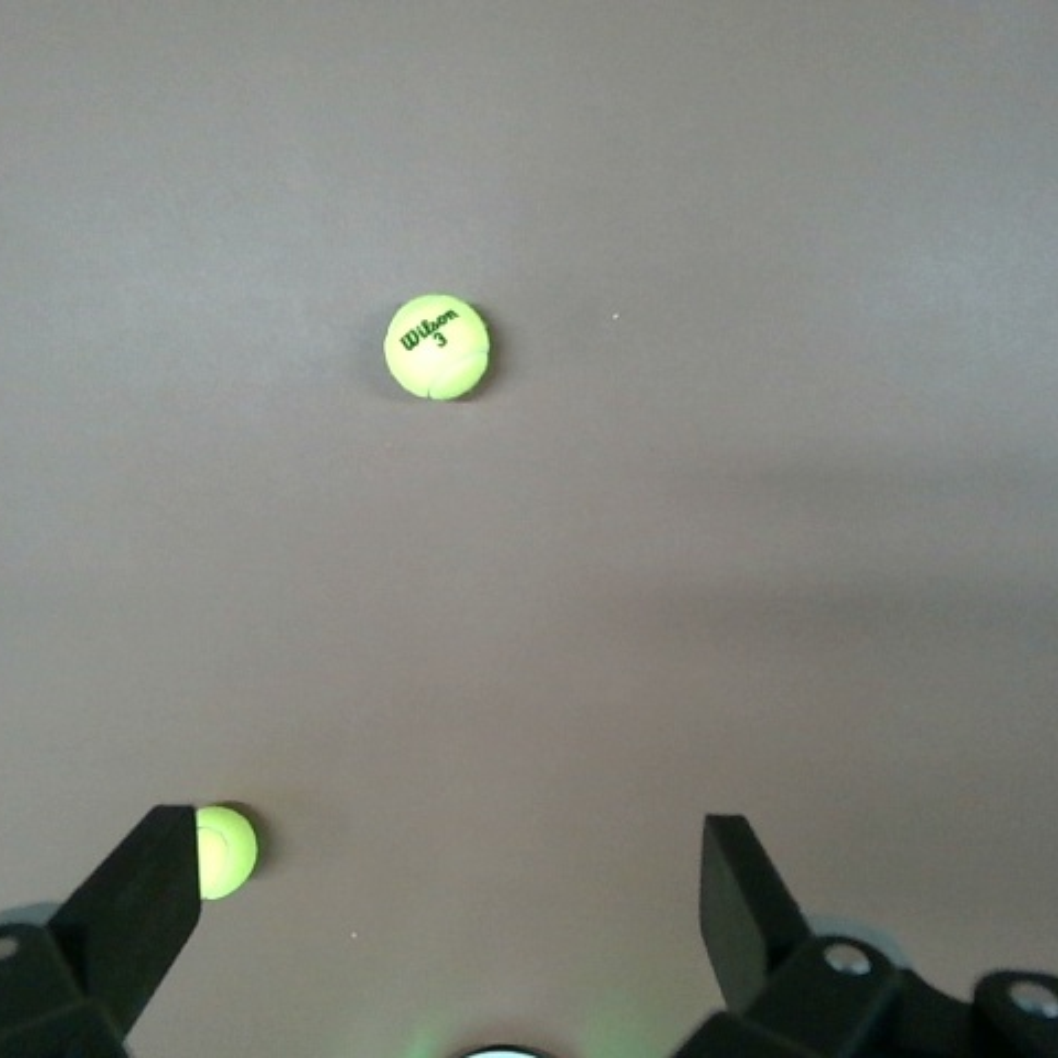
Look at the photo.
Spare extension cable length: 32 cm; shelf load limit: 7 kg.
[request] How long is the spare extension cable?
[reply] 32 cm
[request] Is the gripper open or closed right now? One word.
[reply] Open
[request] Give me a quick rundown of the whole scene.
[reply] Two yellow-green balls sit on a plain grey-brown surface. One is out in the open with Wilson 3 printed on it, and the other is partly hidden behind the left gripper finger. The black gripper fingers are spread apart at the bottom of the view, with nothing held between them.
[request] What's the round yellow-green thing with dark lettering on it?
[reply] A Wilson tennis ball
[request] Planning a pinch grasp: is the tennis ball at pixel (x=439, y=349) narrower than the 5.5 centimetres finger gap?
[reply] No.
